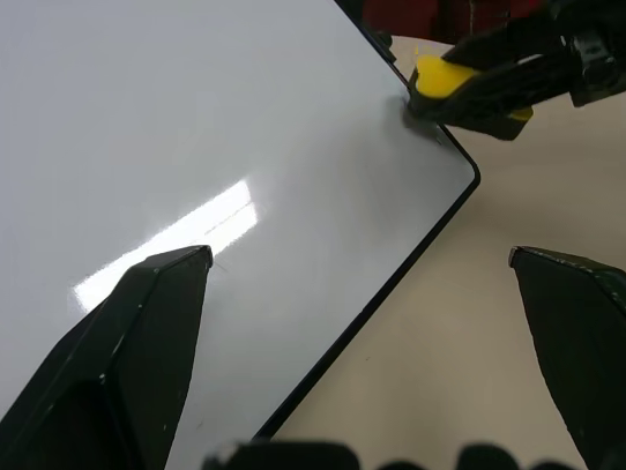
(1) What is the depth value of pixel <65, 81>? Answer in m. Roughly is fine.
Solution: 0.17 m
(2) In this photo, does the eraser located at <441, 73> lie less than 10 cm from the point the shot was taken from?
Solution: no
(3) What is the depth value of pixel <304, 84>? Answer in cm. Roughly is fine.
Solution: 23 cm
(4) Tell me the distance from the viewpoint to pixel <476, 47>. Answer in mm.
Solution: 250 mm
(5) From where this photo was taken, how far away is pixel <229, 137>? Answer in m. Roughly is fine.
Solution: 0.19 m
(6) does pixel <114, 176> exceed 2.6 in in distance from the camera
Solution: yes
